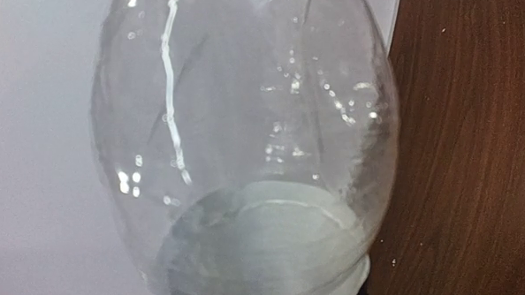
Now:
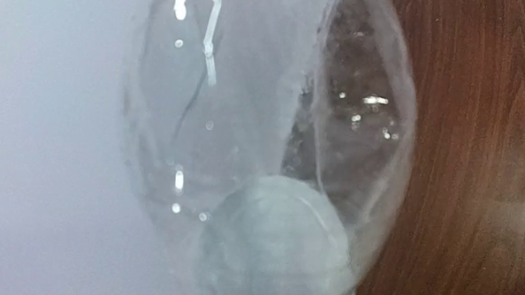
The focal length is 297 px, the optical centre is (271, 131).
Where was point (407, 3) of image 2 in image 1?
[471, 6]
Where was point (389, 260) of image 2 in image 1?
[468, 270]
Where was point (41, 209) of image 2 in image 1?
[118, 228]
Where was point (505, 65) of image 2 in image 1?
out of view
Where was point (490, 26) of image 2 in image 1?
out of view
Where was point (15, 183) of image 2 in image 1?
[92, 203]
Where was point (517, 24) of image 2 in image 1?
out of view
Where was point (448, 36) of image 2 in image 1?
[516, 40]
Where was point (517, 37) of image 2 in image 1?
out of view
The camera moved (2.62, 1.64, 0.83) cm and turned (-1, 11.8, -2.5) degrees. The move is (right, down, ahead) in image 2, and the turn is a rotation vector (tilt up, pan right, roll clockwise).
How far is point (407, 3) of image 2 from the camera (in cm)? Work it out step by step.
Match in image 1: (471, 6)
Lens distortion: too large to triangulate
Depth by eye ≈ 45.7 cm
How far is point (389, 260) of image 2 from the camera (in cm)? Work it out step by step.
Match in image 1: (468, 270)
Lens distortion: too large to triangulate
Depth by eye ≈ 31.5 cm
